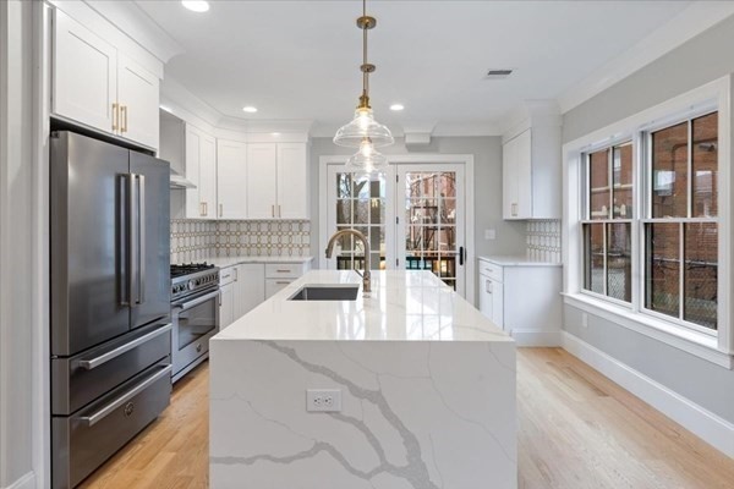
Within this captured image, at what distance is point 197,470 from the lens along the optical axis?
7.29 ft

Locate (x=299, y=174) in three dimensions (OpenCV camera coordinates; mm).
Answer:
(-812, -841, 5133)

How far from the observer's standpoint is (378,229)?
5465 mm

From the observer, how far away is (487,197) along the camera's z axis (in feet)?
17.8

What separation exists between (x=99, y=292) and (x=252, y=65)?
2.11 metres

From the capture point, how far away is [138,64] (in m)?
2.65

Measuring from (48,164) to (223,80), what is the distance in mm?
2096

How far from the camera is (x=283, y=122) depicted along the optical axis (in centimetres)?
508

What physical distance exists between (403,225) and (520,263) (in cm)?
157

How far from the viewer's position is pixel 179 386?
135 inches

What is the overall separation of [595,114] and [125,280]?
3.84 m

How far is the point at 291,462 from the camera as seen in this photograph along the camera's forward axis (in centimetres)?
154

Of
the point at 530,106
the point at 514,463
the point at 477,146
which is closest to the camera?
the point at 514,463

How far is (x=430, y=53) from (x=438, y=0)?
715mm

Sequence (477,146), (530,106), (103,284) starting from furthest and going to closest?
1. (477,146)
2. (530,106)
3. (103,284)

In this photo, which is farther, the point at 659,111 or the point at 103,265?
the point at 659,111

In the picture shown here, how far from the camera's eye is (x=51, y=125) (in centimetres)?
204

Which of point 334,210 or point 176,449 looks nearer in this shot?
point 176,449

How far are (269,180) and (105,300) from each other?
315 cm

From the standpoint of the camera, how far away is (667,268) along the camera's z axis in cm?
306

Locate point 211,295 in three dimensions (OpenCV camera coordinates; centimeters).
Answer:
(-140, 46, 385)

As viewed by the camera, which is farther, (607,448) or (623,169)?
(623,169)

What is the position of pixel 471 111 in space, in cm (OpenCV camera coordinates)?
(116, -147, 476)
